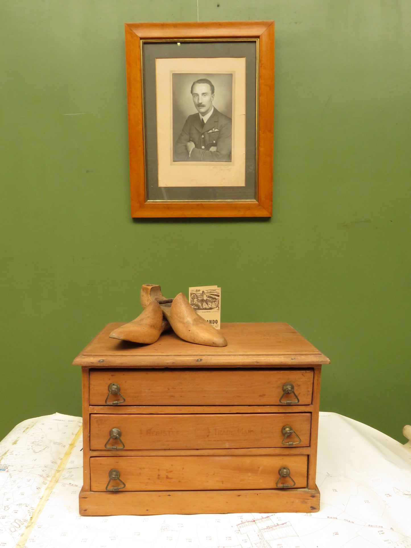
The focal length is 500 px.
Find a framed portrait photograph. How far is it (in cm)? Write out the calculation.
Location: (201, 118)
Edges: (199, 23), (201, 215)
Size in the image = sqrt((201 - 199)^2 + (215 - 23)^2) = 192 px
Actual size ≈ 37.0 cm
Distance = focal length * actual size / size in the image = 500 * 37.0 / 192 = 96.4 cm
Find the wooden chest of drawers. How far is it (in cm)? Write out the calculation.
Location: (200, 424)
Edges: (84, 435), (316, 411)
Size in the image = sqrt((316 - 84)^2 + (435 - 411)^2) = 233 px
Actual size ≈ 36.0 cm
Distance = focal length * actual size / size in the image = 500 * 36.0 / 233 = 77.3 cm
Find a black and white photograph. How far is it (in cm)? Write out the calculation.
Location: (200, 121)
Edges: (199, 58), (200, 186)
Size in the image = sqrt((200 - 199)^2 + (186 - 58)^2) = 128 px
Actual size ≈ 24.8 cm
Distance = focal length * actual size / size in the image = 500 * 24.8 / 128 = 96.9 cm
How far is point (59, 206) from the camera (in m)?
0.999
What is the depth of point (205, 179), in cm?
98.0
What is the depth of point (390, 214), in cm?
100.5
